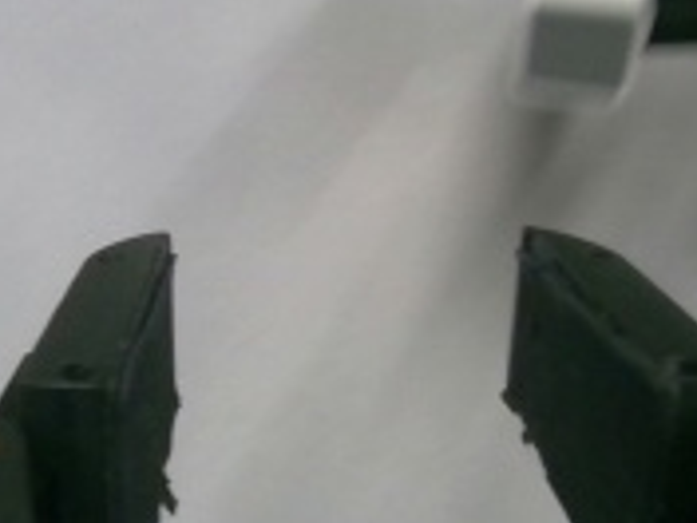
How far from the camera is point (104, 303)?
85 mm

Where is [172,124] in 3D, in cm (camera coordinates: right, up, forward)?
(-4.5, 3.4, 21.2)

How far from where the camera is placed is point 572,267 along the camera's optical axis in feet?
0.312

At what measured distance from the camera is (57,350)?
75mm

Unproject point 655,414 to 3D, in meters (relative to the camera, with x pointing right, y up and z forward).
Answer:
(0.025, -0.013, 0.075)

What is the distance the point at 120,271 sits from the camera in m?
0.092

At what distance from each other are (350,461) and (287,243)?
0.174ft

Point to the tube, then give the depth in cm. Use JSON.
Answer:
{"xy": [584, 1], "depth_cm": 15.0}

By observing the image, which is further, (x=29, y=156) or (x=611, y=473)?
(x=29, y=156)

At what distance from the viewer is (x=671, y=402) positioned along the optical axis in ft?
0.242

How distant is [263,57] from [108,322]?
15.9cm

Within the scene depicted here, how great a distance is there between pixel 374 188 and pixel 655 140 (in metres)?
0.081

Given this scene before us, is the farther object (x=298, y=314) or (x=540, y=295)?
(x=298, y=314)

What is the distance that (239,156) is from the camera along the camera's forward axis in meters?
0.212

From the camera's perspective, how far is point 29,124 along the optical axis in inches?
8.03

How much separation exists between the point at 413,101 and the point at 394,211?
0.035 meters

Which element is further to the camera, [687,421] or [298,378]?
[298,378]

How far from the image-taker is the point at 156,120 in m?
0.212
